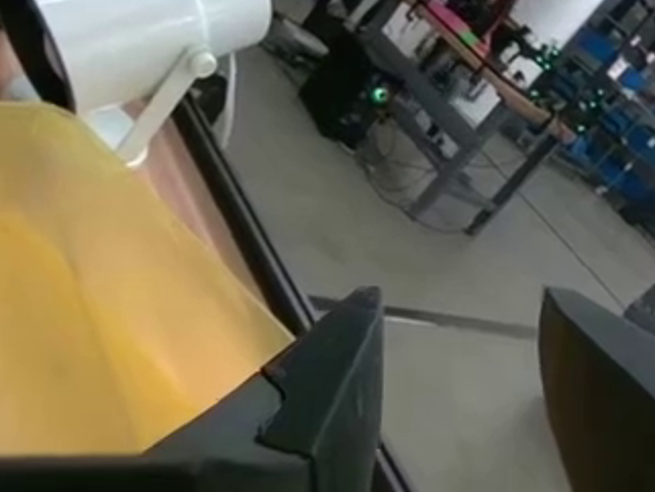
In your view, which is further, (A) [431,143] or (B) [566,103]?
(A) [431,143]

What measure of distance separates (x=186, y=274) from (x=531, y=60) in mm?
3299

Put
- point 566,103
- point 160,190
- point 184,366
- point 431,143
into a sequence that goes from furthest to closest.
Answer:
point 431,143 > point 566,103 > point 160,190 > point 184,366

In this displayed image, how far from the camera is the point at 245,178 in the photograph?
104.62 inches

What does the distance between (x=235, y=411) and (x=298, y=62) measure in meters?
4.05

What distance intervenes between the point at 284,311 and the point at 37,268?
16.3 centimetres

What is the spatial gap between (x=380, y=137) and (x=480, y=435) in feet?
6.47

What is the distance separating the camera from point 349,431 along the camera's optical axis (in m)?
0.08

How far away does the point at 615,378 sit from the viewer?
7.2 centimetres

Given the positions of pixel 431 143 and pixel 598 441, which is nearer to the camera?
pixel 598 441

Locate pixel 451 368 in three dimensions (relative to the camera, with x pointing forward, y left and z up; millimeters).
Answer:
(2484, -471, -457)

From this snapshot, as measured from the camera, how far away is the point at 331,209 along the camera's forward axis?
2.92 meters

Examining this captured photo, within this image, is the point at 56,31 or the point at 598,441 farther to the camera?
the point at 56,31

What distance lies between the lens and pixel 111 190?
38.4cm

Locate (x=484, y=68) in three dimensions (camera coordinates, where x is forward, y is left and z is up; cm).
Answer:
(318.4, -78.0, 87.9)

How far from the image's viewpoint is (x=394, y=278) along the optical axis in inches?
108.79

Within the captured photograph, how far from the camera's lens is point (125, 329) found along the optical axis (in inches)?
15.21

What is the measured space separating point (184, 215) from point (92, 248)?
0.395ft

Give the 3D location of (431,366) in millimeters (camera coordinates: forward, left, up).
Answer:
(2418, -384, -436)

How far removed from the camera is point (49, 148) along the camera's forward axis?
38.3 cm

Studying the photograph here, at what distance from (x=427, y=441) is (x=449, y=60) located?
2255mm

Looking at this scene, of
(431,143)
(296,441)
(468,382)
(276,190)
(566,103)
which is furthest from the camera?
(431,143)

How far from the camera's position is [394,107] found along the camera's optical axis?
11.592 ft
